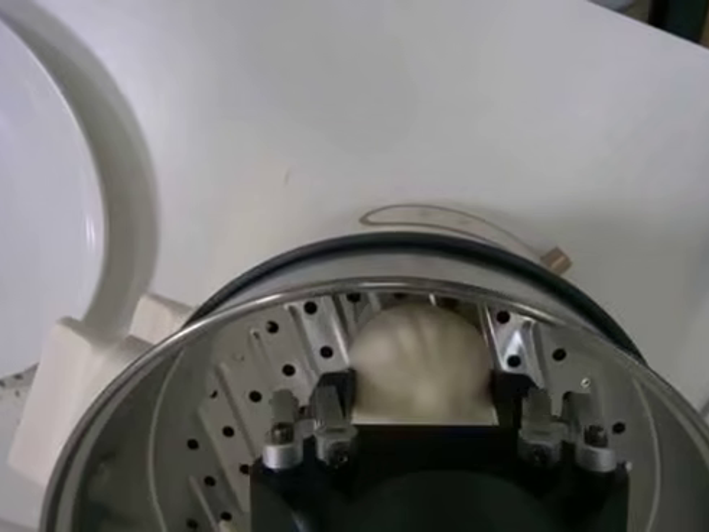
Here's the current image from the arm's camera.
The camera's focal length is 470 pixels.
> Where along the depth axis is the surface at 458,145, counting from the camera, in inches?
Around 13.6 in
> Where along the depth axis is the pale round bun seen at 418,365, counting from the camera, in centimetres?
Around 22.3 cm
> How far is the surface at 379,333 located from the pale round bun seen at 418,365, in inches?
Around 1.0 in
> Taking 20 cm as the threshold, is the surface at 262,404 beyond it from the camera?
Yes
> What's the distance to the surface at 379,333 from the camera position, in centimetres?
Around 23.2 cm
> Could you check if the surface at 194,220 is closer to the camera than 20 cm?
No
